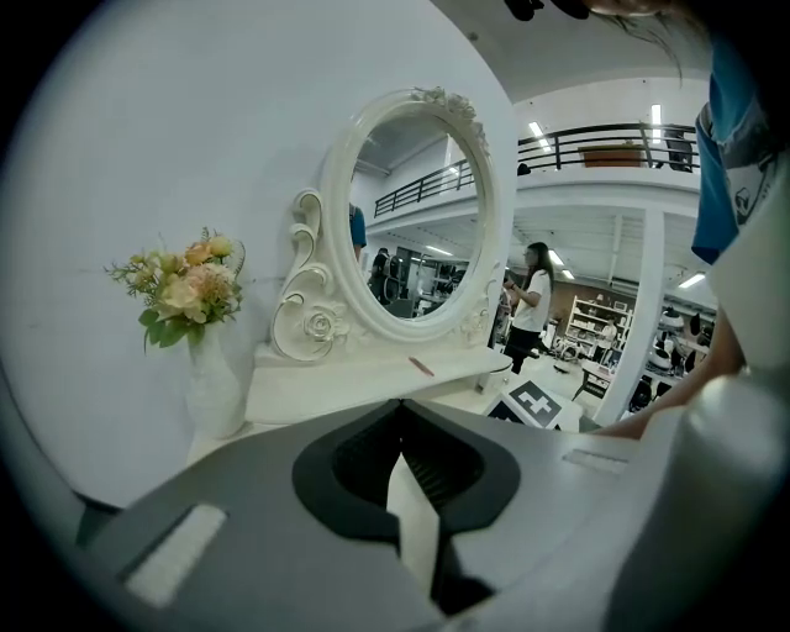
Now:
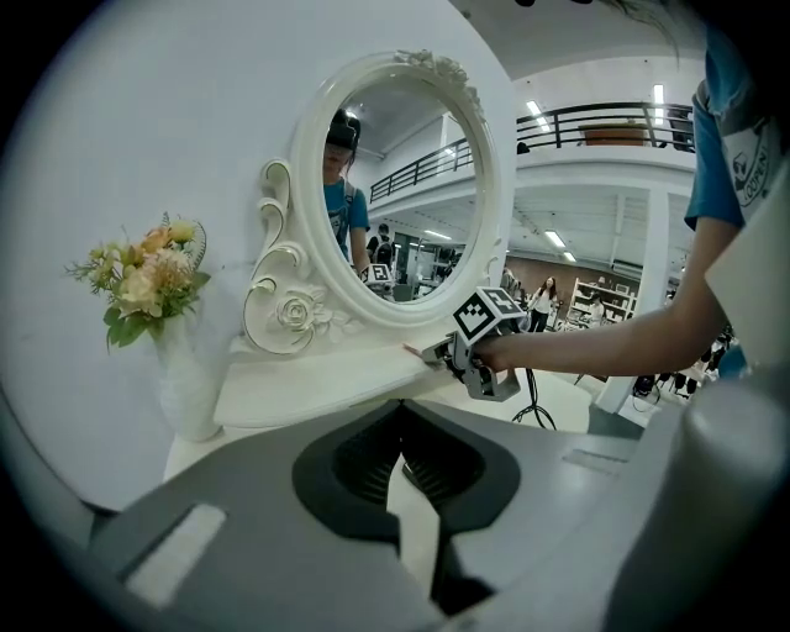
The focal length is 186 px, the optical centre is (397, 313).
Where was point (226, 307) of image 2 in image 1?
[254, 317]
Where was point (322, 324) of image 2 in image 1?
[341, 335]
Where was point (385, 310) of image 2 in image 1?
[396, 325]
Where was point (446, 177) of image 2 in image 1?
[449, 195]
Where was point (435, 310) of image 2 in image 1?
[438, 327]
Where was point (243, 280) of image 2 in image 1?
[272, 294]
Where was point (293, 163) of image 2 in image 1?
[323, 194]
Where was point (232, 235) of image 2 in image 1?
[265, 252]
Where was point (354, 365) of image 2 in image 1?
[367, 374]
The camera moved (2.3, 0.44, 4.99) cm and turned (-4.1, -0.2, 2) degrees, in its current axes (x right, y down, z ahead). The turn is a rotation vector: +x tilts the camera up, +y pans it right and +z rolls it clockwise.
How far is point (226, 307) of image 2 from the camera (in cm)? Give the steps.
In image 1: (254, 317)
Lens distortion: too large to triangulate
Depth ~ 24.8 cm
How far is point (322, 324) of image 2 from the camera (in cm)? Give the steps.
In image 1: (341, 335)
Lens distortion: small
Corrected for the turn = (341, 335) rotated by (4.1, 0.2, -2) degrees = (343, 323)
Parallax in x = 343 - 322 = 21 px
Pixels from centre = 343 - 397 = -54 px
Depth = (focal length * move right - pixels from centre * move ahead) / parallax = (186 * 2.3 - (-54) * 4.99) / 21 = (427.8 - (-269.46)) / 21 = 697.26 / 21 = 33.2 cm
